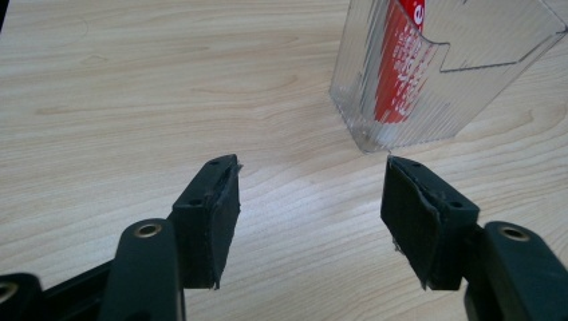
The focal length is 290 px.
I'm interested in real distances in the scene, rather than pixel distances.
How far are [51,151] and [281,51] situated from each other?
218 millimetres

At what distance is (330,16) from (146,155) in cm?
27.1

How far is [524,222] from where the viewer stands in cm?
22.0

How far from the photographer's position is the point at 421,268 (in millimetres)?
77

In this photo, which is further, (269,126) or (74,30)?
(74,30)

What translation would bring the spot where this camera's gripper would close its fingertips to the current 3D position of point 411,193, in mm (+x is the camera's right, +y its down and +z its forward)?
(27, 2, -31)

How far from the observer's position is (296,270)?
180 millimetres

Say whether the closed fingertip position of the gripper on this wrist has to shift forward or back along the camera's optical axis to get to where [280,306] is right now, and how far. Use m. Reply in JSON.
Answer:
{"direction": "forward", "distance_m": 0.054}

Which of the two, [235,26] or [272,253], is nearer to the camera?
[272,253]

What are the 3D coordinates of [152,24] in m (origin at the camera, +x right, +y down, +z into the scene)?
(-0.138, -0.142, 0.300)

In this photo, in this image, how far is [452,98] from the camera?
20.1 cm

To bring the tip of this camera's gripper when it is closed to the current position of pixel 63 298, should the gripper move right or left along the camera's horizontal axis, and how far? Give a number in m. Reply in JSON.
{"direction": "left", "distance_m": 0.054}

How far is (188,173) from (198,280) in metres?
0.143

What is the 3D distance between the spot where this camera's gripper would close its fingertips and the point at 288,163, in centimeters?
11.1

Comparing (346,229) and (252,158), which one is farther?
(252,158)

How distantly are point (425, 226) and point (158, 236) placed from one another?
0.066m

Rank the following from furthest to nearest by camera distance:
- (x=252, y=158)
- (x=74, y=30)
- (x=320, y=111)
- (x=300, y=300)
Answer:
(x=74, y=30)
(x=320, y=111)
(x=252, y=158)
(x=300, y=300)

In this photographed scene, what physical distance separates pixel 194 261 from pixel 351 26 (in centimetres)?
20.0

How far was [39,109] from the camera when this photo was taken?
0.735 feet

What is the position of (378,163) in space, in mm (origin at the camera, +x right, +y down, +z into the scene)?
(76, 2, 235)

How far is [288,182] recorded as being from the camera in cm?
21.5

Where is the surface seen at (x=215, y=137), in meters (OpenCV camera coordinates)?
(-0.055, -0.019, 0.230)

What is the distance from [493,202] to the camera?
227 millimetres

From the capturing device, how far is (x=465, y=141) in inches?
10.26

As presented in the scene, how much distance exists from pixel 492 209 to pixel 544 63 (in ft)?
0.836

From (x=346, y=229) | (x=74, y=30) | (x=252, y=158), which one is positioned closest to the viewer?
(x=346, y=229)

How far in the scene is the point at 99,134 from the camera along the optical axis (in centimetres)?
21.8
